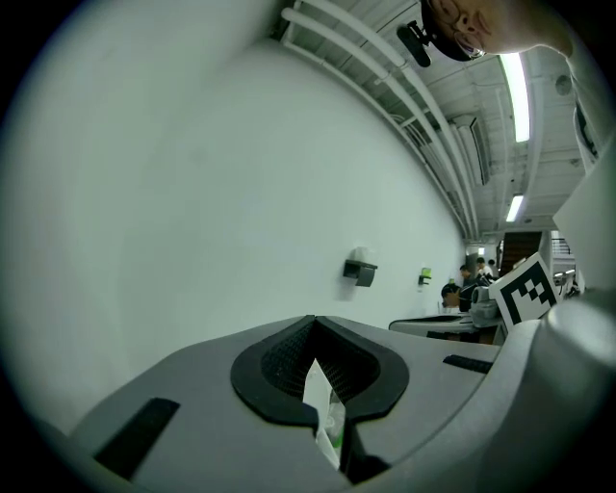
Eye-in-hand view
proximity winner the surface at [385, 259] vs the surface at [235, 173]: surface at [235, 173]
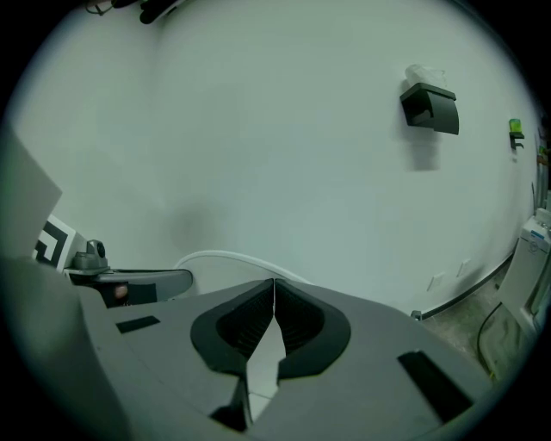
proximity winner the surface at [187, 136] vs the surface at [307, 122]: surface at [307, 122]
